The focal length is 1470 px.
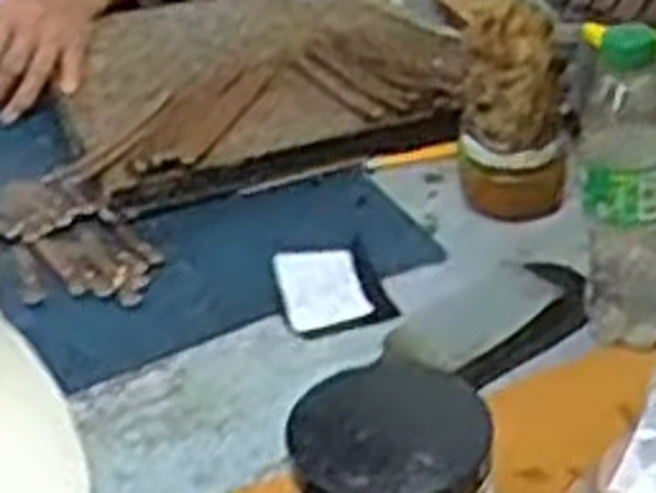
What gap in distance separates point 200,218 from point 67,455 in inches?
9.19

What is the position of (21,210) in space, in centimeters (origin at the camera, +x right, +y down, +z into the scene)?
(-20.1, -2.4, 97.6)

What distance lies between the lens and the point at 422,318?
856mm

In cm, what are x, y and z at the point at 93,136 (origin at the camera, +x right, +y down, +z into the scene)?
(-16.5, -7.7, 103.5)

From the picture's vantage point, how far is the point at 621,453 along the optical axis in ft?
2.397

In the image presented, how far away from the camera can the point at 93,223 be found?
0.961m

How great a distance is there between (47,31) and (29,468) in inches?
17.09

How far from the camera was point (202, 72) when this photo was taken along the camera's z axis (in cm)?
106.9

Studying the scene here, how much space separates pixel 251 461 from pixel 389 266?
0.186 meters

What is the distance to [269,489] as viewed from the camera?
2.503 feet

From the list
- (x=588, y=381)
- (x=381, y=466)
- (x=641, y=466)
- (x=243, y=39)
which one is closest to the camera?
(x=381, y=466)

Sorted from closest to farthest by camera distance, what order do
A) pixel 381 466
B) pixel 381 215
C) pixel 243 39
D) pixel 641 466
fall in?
pixel 381 466, pixel 641 466, pixel 381 215, pixel 243 39

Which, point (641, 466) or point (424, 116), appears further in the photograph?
point (424, 116)

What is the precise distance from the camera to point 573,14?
0.910 m

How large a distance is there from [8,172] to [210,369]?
25.9 cm

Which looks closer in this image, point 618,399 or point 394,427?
point 394,427

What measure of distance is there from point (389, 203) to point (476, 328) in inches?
5.70

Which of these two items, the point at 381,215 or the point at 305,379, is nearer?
the point at 305,379

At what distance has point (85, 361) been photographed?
0.849 meters

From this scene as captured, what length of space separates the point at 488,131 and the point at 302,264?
145mm

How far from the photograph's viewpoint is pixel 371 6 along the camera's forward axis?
3.766ft

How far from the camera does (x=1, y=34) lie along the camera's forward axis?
1.092 meters

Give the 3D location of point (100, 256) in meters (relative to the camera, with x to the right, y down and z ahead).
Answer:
(-0.142, 0.006, 0.931)
